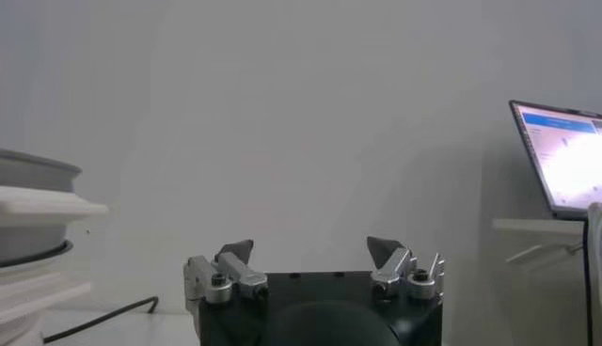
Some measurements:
Prompt: How far is it from pixel 175,51 over to pixel 506,171?
(A) 139.5cm (B) 70.8cm
Response: B

Prompt: How far is it from pixel 325,31 over to pixel 229,95?
(A) 11.3cm (B) 22.9cm
Response: B

Prompt: How far is it from pixel 221,64 over to pixel 221,159?
(A) 4.0cm (B) 6.6cm (C) 10.8cm (D) 17.6cm
Response: D

Prompt: Let me know the depth of pixel 229,95.
(A) 28.4cm (B) 57.2cm
Response: B

Prompt: Estimate depth: pixel 55,149.
(A) 52.2cm (B) 102.3cm
Response: A

Prompt: Estimate how far from the lens pixel 221,159 is.
(A) 56.4cm (B) 113.7cm
Response: A

